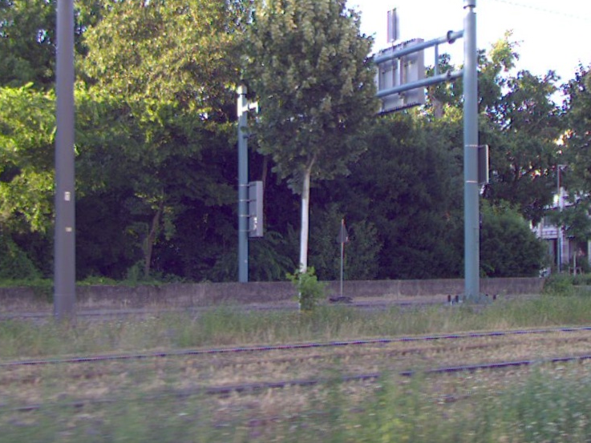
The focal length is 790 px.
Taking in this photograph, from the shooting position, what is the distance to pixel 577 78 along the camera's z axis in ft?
71.9

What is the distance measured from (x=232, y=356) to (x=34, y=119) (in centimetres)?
1711

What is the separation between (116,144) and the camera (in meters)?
32.2

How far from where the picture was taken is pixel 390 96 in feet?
72.4

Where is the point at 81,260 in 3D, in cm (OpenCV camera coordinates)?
(-815, 143, 2955)

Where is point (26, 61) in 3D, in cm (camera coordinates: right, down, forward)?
(-1304, -742, 3762)

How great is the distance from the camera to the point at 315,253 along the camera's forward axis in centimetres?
3077

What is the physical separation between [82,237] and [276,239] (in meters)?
7.82

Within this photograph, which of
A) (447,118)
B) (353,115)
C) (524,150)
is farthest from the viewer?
(524,150)

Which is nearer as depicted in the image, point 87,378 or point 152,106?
point 87,378

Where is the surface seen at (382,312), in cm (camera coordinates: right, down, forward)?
(166, 168, 1531)

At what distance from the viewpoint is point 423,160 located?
3504cm

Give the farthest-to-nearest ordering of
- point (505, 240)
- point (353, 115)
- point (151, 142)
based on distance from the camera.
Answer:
point (505, 240) > point (151, 142) > point (353, 115)

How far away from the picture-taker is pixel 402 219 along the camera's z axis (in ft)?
113

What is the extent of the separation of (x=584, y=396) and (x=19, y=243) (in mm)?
23689

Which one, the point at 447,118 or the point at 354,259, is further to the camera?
the point at 447,118

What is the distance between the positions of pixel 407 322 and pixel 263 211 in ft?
67.4

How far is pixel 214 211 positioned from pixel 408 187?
830 centimetres

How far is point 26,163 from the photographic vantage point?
24971 mm

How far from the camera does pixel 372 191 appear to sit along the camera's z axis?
3393 centimetres

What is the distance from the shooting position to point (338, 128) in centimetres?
1581

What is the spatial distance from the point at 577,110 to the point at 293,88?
10.1 metres

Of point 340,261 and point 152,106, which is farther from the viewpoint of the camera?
point 340,261
